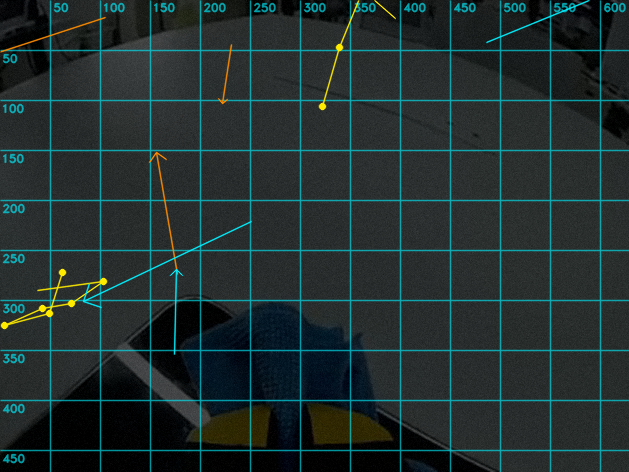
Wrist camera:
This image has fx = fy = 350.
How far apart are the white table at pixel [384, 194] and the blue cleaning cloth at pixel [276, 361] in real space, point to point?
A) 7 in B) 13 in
A) 7 in
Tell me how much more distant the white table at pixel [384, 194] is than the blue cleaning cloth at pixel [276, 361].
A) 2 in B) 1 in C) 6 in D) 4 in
C) 6 in
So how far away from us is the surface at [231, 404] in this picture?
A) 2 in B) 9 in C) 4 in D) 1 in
C) 4 in
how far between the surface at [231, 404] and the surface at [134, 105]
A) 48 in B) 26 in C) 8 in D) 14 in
D) 14 in
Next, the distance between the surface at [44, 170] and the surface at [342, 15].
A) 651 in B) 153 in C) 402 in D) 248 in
B) 153 in
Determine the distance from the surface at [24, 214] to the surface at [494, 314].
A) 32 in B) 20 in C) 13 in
C) 13 in
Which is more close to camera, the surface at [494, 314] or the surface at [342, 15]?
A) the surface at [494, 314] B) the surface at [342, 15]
A) the surface at [494, 314]
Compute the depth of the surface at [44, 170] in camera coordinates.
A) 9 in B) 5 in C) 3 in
A) 9 in
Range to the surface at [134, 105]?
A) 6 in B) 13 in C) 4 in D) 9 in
B) 13 in
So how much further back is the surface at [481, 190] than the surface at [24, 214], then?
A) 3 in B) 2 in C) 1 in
A) 3 in
